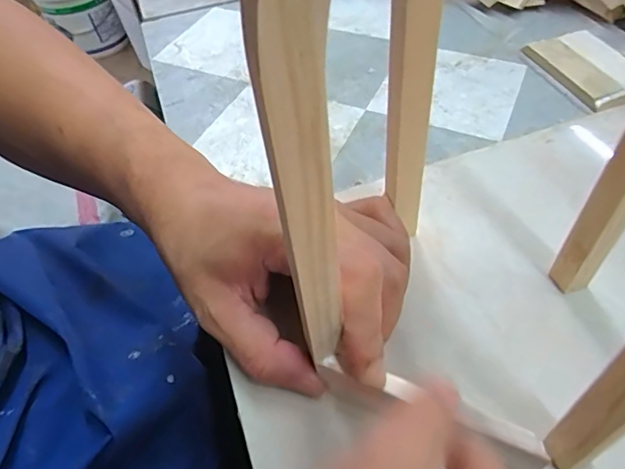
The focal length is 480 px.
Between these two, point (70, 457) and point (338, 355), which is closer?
point (338, 355)

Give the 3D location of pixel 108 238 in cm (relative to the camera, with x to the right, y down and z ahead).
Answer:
(-19.7, 0.4, 46.9)

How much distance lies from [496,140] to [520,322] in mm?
151

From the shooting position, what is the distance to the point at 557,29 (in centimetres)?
42.3

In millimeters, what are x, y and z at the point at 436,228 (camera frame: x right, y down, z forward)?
(77, -4, 292)

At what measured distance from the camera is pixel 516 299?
0.26m

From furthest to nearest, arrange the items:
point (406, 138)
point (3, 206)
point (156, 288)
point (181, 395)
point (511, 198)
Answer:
1. point (3, 206)
2. point (156, 288)
3. point (181, 395)
4. point (511, 198)
5. point (406, 138)

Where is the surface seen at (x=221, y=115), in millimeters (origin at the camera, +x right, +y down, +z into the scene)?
(-72, -94, 381)

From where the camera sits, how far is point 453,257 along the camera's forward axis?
10.91 inches

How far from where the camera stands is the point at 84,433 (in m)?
0.33

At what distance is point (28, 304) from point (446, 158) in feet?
1.06

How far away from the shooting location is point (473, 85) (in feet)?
1.26

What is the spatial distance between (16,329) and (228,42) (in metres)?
0.30

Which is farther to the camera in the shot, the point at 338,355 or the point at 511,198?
the point at 511,198

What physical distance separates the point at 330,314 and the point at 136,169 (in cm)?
13.5

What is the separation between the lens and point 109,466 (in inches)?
12.90

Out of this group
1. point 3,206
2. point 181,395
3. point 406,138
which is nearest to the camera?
point 406,138

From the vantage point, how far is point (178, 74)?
16.78 inches

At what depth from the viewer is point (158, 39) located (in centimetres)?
46.2

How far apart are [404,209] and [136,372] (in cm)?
23.6

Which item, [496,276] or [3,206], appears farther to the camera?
[3,206]

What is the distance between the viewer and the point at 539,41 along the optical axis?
406 millimetres

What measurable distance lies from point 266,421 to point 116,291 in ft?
0.79
